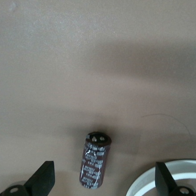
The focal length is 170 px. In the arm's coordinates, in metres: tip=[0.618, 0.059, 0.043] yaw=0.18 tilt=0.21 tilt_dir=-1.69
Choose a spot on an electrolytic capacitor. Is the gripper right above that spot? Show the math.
Electrolytic capacitor: pixel (94, 159)
Where the gripper would land: (107, 155)
Gap right in the image: about -0.014 m
Gap up in the image: about -0.004 m
Image right, in the arm's axes = (cos(yaw), sin(yaw)) = (cos(0.18), sin(0.18)) = (0.984, 0.179)
Image up, in the arm's axes = (-sin(yaw), cos(yaw)) = (-0.179, 0.984)
Move = gap right * image right + gap up * image up = -0.014 * (0.984, 0.179) + (-0.004) * (-0.179, 0.984) = (-0.013, -0.006) m
Goal = tip + move = (0.618, 0.059) + (-0.013, -0.006) = (0.605, 0.053) m
Length of the move = sqrt((-0.013)^2 + (-0.006)^2) = 0.014 m
Lined up (within 0.02 m)? 0.014 < 0.02, so yes
